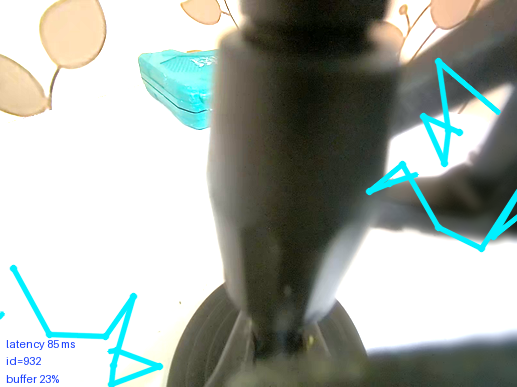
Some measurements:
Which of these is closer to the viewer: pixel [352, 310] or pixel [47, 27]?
Pixel [352, 310] is in front.

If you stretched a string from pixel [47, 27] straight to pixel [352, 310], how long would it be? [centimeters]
They're about 51.0 centimeters apart.

